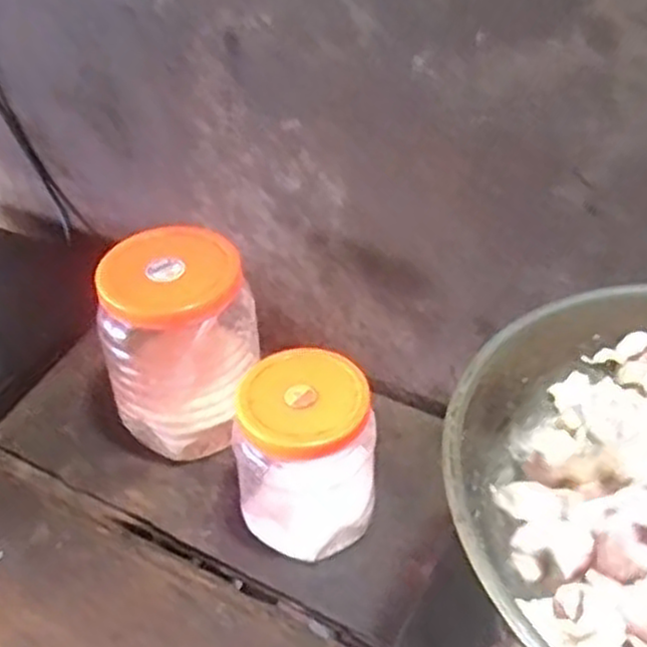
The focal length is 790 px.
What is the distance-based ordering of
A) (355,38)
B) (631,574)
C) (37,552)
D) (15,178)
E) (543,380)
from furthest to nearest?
1. (15,178)
2. (37,552)
3. (355,38)
4. (543,380)
5. (631,574)

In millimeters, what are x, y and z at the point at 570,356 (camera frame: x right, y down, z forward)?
(155, 21, 496)

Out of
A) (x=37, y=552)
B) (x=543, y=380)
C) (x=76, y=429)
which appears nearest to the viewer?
(x=543, y=380)

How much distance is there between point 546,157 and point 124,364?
0.347 meters

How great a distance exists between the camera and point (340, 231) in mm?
648

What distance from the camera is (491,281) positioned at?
2.000 feet

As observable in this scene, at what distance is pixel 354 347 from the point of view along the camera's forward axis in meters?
0.717

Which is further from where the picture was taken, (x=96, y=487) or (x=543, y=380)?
(x=96, y=487)

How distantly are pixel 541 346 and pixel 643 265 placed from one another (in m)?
0.109

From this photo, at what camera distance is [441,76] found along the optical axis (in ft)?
1.695

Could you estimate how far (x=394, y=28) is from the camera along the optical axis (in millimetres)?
517

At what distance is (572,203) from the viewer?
534 mm

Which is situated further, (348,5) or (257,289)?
(257,289)

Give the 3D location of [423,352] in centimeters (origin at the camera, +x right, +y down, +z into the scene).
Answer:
(8.7, 2.5, 68.6)

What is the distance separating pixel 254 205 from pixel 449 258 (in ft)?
0.590

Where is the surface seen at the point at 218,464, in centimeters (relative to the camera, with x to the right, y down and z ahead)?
(-8.9, 11.9, 66.7)

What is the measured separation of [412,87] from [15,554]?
45.7 cm

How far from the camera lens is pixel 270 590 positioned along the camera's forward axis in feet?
1.947

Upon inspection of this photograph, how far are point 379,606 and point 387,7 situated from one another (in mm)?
423

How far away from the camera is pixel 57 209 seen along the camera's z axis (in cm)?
82.5

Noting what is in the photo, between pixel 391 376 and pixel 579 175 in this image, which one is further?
pixel 391 376

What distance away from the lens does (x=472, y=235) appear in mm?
597

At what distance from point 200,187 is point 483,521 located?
1.367 feet
